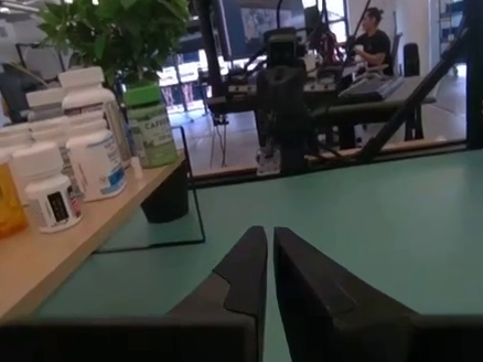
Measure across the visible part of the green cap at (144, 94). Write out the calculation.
Actual span ≈ 4.3 cm
Endpoints: (123, 98), (159, 92)
Apparent span = √((159 - 123)² + (98 - 92)²) = 36 px
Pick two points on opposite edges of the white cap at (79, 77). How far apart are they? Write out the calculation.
Actual span ≈ 5.0 cm
Endpoints: (59, 79), (102, 75)
Apparent span = √((102 - 59)² + (79 - 75)²) = 43 px
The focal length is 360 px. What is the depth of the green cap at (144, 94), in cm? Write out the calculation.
Depth = focal length · actual span / apparent span = 360 · 4.3 / 36 = 43.0 cm
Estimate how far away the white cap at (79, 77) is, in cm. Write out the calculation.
Depth = focal length · actual span / apparent span = 360 · 5.0 / 43 = 41.9 cm
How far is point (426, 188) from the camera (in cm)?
58.3
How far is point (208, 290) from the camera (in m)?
0.07
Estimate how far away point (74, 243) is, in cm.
25.8
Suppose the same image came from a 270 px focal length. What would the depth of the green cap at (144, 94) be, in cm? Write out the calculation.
Depth = focal length · actual span / apparent span = 270 · 4.3 / 36 = 32.2 cm
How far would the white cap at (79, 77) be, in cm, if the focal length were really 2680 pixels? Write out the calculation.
Depth = focal length · actual span / apparent span = 2680 · 5.0 / 43 = 311.6 cm
